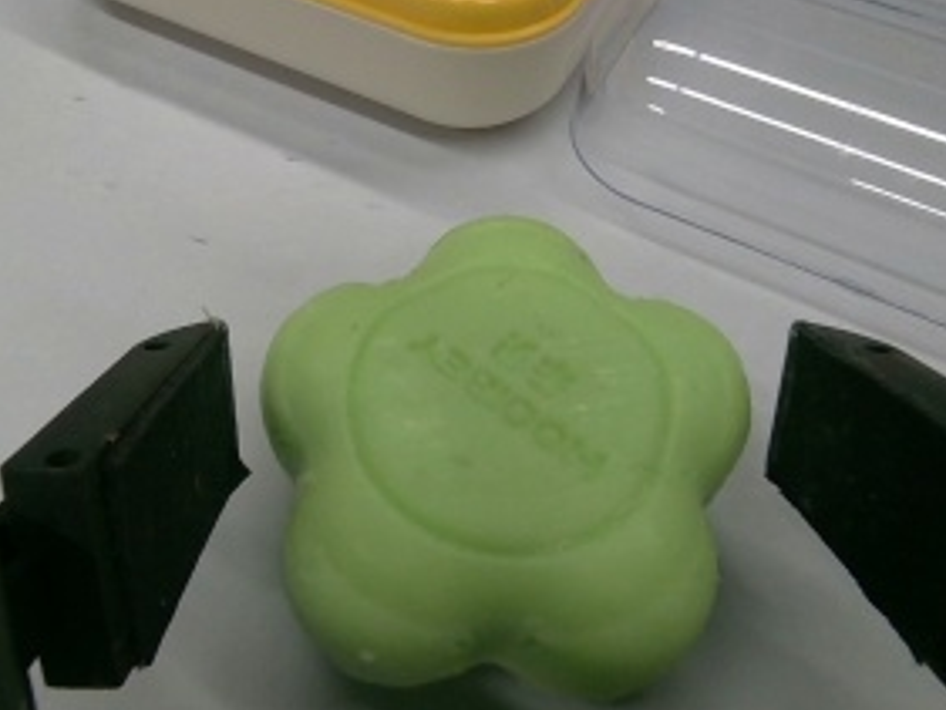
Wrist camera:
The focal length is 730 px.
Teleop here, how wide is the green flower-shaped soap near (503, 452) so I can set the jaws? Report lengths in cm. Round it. The green flower-shaped soap near (503, 452): about 6 centimetres.
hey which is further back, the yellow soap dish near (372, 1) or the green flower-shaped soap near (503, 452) The yellow soap dish is the farther one.
